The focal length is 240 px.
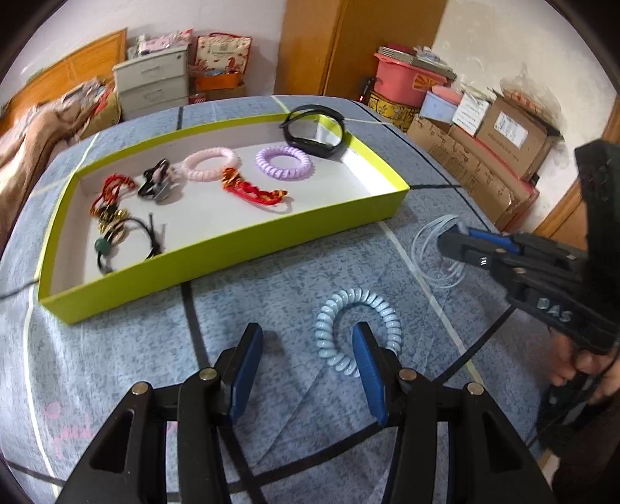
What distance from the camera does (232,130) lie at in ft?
0.674

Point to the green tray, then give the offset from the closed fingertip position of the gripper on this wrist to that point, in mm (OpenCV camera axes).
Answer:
(240, 248), offset (-37, -45, 0)

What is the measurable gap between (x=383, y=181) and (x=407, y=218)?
0.040m

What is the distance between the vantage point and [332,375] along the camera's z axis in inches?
4.61

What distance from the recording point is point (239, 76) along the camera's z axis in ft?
3.658

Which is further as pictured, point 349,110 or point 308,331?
point 349,110

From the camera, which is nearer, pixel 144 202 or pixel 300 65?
pixel 144 202

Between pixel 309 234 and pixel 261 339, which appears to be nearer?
pixel 261 339

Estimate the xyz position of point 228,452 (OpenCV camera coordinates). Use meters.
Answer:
(-0.037, 0.089, 0.085)

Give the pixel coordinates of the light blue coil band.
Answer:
[325, 321]

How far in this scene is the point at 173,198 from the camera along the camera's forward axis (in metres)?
0.167

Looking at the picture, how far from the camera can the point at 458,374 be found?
0.124 metres

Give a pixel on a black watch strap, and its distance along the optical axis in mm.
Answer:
[314,131], 247 mm

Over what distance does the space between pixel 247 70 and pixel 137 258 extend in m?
1.765

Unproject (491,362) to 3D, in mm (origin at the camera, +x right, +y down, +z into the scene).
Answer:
(141, 73, 130)

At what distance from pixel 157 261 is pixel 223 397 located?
76 mm

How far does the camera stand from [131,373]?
0.096 m

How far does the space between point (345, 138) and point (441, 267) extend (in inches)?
6.16

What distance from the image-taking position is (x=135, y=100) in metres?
0.752

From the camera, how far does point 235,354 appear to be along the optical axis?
0.089 meters
